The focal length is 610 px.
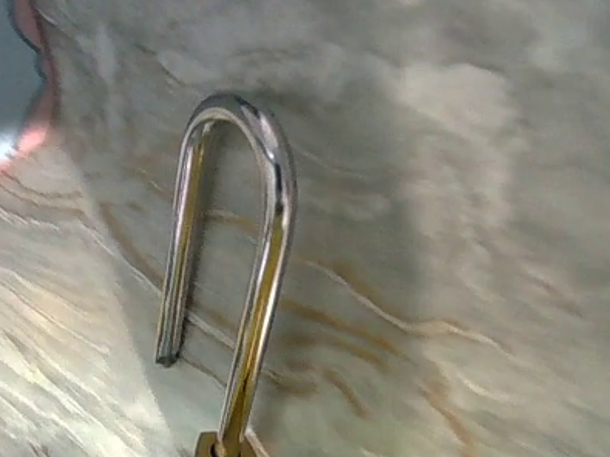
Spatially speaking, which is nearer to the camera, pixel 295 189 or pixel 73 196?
pixel 295 189

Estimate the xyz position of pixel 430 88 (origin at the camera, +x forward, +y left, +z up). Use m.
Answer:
(0.066, -0.013, 0.015)

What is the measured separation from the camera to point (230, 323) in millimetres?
96

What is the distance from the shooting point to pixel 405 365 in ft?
0.252

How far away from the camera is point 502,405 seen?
0.070m

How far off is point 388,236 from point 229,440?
0.039 metres

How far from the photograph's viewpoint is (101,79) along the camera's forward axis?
100mm

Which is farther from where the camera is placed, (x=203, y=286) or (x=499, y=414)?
(x=203, y=286)

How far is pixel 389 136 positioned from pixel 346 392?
36 mm

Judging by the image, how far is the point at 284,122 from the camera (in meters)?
0.079

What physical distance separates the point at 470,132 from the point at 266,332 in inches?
1.41

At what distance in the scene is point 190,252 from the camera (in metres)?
0.096

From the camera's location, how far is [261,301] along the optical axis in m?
0.078

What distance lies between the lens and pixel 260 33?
0.078 metres

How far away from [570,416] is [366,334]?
0.99 inches

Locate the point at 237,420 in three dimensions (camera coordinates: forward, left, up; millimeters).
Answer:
(85, 10, -28)

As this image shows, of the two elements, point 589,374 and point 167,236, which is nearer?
point 589,374

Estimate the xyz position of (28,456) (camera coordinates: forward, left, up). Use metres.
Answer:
(0.166, 0.082, -0.067)

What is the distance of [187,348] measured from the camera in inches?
4.11

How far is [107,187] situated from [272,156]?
0.046 m
